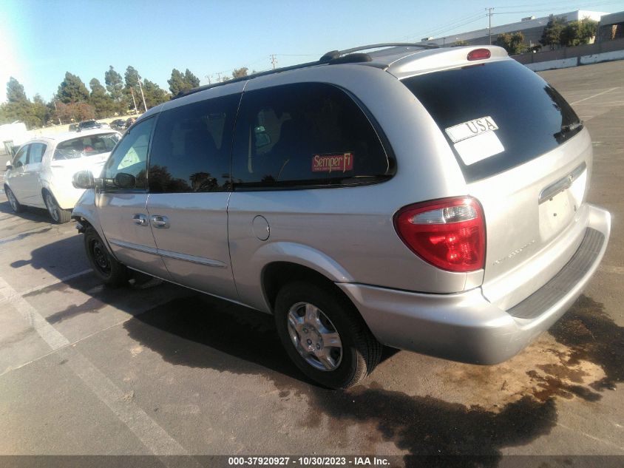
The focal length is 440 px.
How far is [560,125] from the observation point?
2.65 metres

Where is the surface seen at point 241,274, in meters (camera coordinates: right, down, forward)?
(-0.48, 0.28, 3.00)

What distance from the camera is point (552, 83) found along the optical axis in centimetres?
2799

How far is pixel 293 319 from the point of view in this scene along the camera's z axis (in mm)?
2838

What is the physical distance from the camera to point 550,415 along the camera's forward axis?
2.37m

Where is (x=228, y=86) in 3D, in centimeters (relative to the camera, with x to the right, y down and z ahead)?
(-60, -105, 313)

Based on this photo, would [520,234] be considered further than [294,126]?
No

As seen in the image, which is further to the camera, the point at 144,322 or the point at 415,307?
the point at 144,322

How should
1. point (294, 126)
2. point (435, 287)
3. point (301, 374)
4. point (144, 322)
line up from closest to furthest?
point (435, 287) < point (294, 126) < point (301, 374) < point (144, 322)

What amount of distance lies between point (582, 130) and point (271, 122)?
2.06 m

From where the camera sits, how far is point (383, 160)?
214cm

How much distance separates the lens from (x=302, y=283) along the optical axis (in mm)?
2635

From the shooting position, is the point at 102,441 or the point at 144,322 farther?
the point at 144,322

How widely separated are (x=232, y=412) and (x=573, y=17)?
299ft

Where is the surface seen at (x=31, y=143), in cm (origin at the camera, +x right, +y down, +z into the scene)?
(-593, -191, 930)

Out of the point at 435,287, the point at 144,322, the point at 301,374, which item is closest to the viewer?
the point at 435,287

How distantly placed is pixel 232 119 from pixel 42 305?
11.6 feet

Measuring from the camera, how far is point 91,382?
3306 mm

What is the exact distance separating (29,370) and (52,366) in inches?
6.9

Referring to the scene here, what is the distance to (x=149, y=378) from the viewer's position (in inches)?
128

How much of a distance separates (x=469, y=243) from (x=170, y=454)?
6.53 ft

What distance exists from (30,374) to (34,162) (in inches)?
281

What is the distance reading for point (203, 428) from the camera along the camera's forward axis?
2645 mm
